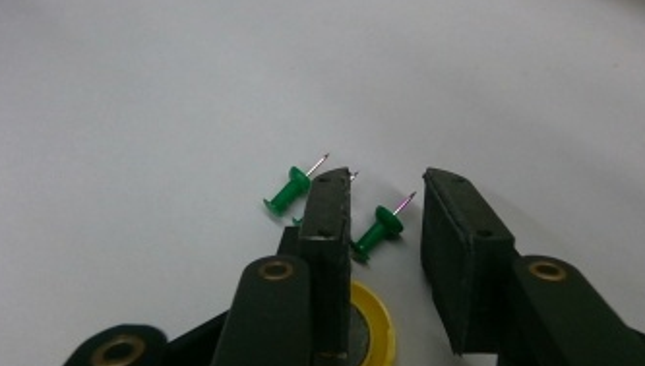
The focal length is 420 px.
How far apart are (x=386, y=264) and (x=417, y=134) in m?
0.042

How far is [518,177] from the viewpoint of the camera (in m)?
0.115

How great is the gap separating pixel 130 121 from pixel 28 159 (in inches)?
1.24

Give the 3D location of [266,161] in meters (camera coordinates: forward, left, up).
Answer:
(0.126, 0.016, 0.006)

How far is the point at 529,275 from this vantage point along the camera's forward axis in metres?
0.061

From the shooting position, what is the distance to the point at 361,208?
11.5 cm

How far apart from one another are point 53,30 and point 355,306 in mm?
153

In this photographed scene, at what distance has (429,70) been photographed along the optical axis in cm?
13.7

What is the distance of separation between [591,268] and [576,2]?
0.336 ft

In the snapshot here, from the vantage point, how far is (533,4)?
148mm

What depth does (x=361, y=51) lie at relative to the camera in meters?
0.144

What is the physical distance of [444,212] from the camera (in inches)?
3.07

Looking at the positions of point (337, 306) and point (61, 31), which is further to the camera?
point (61, 31)

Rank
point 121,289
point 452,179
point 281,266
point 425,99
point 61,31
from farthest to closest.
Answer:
point 61,31, point 425,99, point 121,289, point 452,179, point 281,266

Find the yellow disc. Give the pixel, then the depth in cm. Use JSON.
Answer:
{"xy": [368, 343], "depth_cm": 9.2}

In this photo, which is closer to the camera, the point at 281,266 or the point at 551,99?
the point at 281,266

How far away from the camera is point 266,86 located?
0.140 metres

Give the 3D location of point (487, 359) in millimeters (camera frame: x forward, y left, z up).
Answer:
(94, -38, -40)
